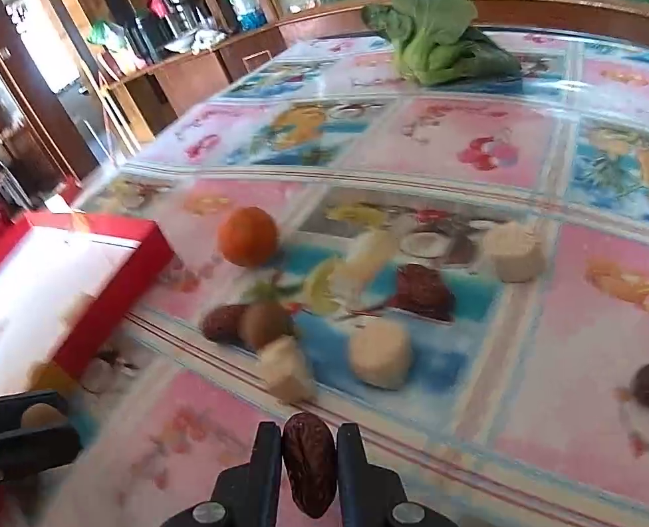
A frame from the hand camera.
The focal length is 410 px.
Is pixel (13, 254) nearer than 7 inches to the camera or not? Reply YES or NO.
NO

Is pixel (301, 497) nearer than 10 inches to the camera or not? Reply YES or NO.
YES

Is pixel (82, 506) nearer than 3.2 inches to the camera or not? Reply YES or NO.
NO

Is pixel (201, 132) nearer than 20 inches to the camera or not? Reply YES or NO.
YES

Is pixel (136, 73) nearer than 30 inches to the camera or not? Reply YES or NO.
NO

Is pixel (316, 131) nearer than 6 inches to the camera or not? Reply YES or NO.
NO

